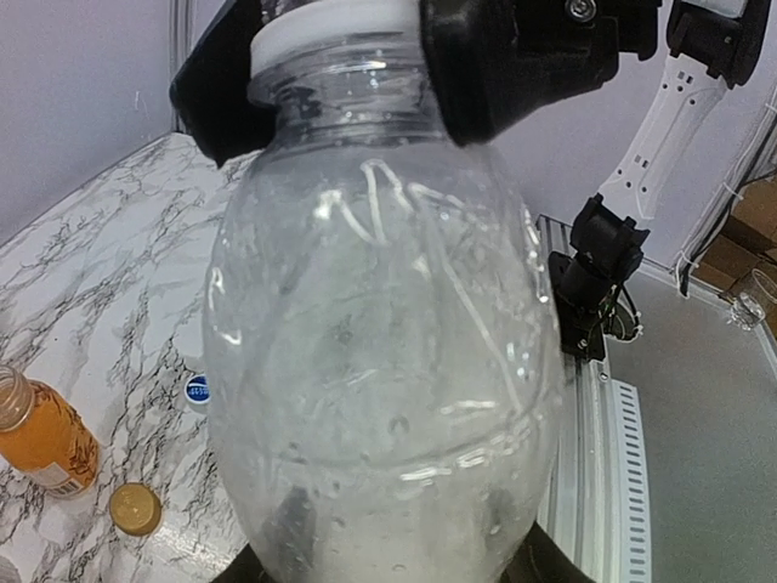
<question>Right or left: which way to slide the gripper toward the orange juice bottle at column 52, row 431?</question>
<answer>left</answer>
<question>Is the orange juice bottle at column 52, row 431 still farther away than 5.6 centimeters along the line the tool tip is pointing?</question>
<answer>yes</answer>
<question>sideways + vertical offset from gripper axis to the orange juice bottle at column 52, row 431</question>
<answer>left by 21.9 centimeters, then down by 6.7 centimeters</answer>
